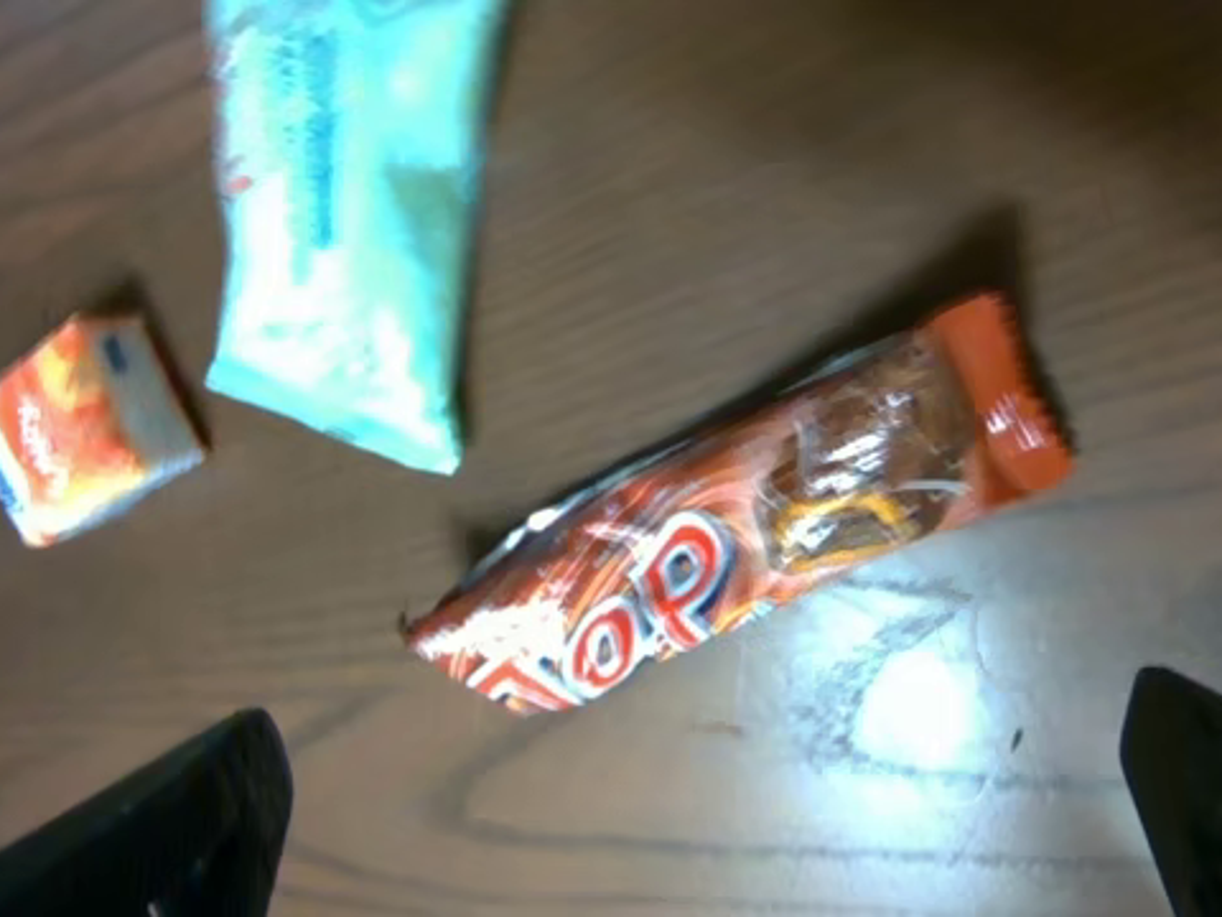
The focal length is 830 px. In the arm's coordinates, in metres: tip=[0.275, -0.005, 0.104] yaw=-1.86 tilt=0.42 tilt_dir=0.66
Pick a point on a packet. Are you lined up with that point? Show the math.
Packet: pixel (907, 441)
Where the gripper would land: (827, 546)
Offset right in the picture ≈ 0.015 m
Offset up in the picture ≈ 0.024 m
Picture right, in the arm's axes = (cos(yaw), sin(yaw)) = (cos(-1.86), sin(-1.86)) = (-0.285, -0.958)
Picture up, in the arm's axes = (-sin(yaw), cos(yaw)) = (0.958, -0.285)
Move = offset right × picture right + offset up × picture up = 0.015 × (-0.285, -0.958) + 0.024 × (0.958, -0.285) = (0.019, -0.021) m
New position = tip + move = (0.275, -0.005) + (0.019, -0.021) = (0.294, -0.026) m
Length of the move = √(0.019² + (-0.021)²) = 0.028 m
Lined up (within 0.02 m)? 0.028 ≥ 0.02, so no
